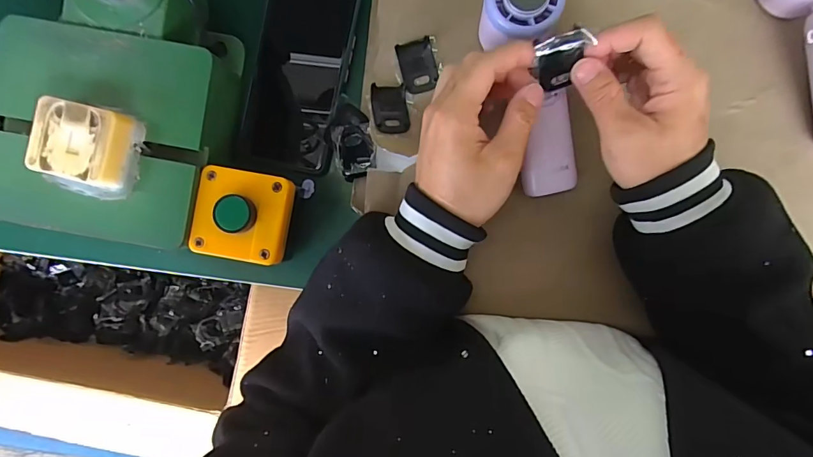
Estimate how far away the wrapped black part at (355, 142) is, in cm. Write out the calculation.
Opposite edges: (344, 103), (359, 178)
Physical size: about 6.5 cm
Size in pixels = sqrt((359 - 344)^2 + (178 - 103)^2) = 76 px
Focal length: about 430 px
Depth = focal length * physical size / size in pixels = 430 * 6.5 / 76 = 36.8 cm
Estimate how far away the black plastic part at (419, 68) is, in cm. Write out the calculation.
Opposite edges: (413, 40), (424, 92)
Physical size: about 4.4 cm
Size in pixels = sqrt((424 - 413)^2 + (92 - 40)^2) = 53 px
Depth = focal length * physical size / size in pixels = 430 * 4.4 / 53 = 35.7 cm
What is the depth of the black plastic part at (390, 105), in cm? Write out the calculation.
Opposite edges: (391, 86), (391, 134)
Physical size: about 3.9 cm
Size in pixels = 134 - 86 = 48 px
Depth = focal length * physical size / size in pixels = 430 * 3.9 / 48 = 34.9 cm
